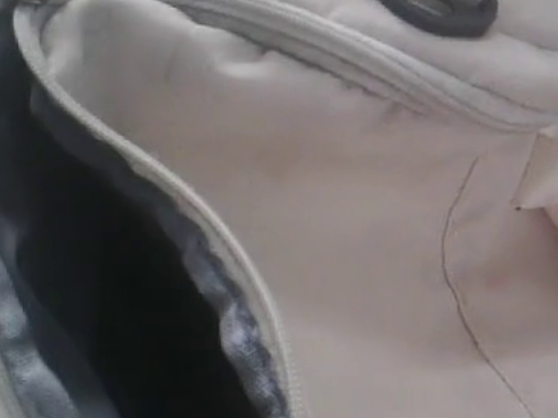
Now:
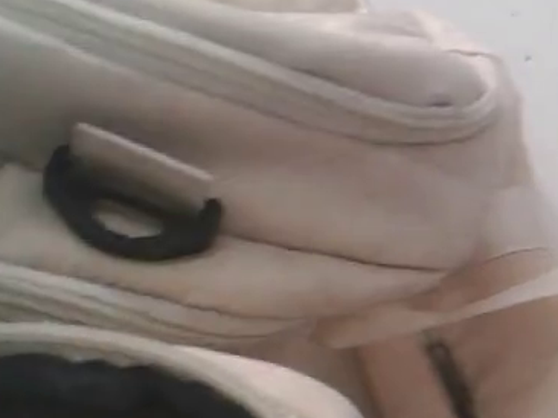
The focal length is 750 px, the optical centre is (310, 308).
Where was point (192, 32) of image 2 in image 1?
out of view
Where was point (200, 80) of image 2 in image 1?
out of view
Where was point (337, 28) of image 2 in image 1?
out of view
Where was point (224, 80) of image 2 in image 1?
out of view
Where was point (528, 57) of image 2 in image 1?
out of view
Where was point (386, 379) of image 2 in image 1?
out of view
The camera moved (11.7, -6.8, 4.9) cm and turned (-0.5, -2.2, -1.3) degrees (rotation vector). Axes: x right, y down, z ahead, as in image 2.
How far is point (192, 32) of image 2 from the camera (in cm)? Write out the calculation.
Match in image 1: out of view, so can't triangulate
Depth by eye ≈ 21.0 cm
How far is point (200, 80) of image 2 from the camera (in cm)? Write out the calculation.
Match in image 1: out of view, so can't triangulate
Depth by eye ≈ 21.3 cm
